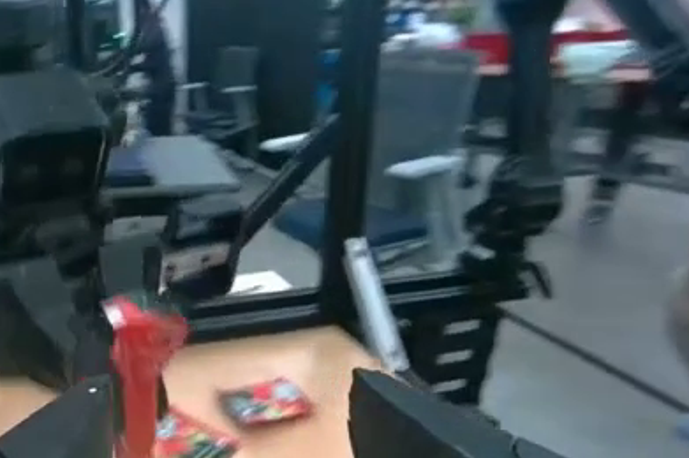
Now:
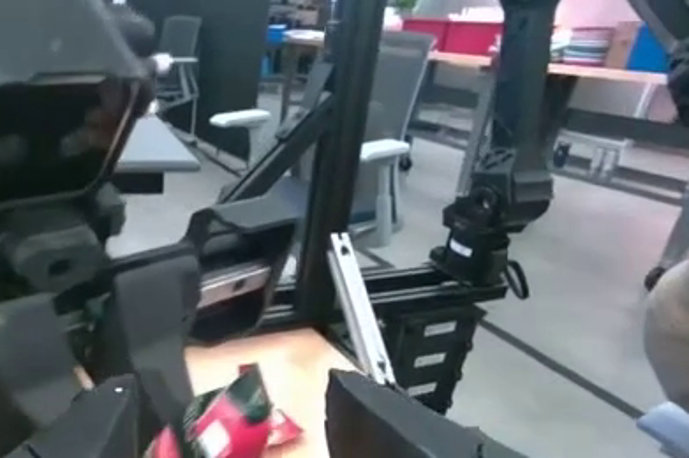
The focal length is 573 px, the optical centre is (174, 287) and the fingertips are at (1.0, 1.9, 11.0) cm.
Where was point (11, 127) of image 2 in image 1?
[31, 159]
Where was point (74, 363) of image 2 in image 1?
[70, 302]
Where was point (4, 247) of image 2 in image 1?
[32, 232]
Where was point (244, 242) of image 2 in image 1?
[208, 228]
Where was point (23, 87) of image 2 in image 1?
[35, 136]
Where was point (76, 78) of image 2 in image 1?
[66, 129]
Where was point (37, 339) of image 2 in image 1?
[45, 283]
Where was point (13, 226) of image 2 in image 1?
[36, 219]
